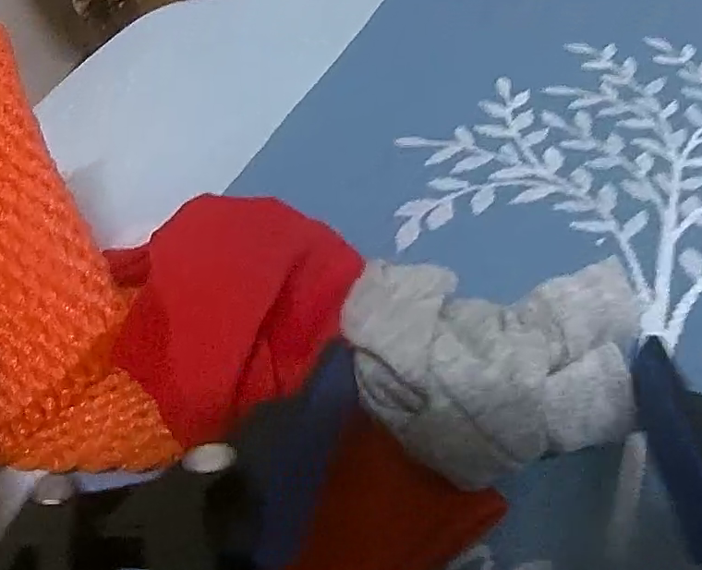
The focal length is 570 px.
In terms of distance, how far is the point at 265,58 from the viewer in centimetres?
30.3

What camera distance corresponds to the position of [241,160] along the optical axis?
9.68 inches

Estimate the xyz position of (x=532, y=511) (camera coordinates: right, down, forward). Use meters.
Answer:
(0.040, 0.055, 0.122)

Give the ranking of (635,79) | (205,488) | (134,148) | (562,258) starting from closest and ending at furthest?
(205,488) → (562,258) → (635,79) → (134,148)

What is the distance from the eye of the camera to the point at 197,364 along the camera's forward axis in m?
0.142

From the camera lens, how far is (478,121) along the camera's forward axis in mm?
215

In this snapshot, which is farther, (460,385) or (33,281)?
(33,281)

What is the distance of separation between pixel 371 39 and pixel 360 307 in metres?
0.212

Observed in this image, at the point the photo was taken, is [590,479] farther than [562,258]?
No

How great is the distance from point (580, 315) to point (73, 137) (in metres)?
0.323

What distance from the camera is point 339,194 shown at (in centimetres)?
21.1

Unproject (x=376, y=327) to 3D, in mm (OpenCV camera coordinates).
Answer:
(5, 8, 113)

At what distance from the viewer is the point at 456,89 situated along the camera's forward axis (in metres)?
0.233

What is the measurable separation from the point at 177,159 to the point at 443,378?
0.203m

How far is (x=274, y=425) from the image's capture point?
91 millimetres

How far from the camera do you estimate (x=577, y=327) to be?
11.9 centimetres

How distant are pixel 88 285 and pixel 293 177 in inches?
3.71

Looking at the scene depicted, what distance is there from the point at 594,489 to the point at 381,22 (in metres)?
0.264

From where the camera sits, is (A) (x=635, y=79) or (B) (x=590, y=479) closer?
(B) (x=590, y=479)

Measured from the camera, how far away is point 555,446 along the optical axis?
11.1 centimetres

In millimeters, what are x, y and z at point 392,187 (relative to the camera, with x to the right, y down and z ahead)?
(15, -35, 205)

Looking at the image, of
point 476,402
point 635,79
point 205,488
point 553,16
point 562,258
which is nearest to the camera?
point 205,488

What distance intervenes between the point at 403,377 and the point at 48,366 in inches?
4.96
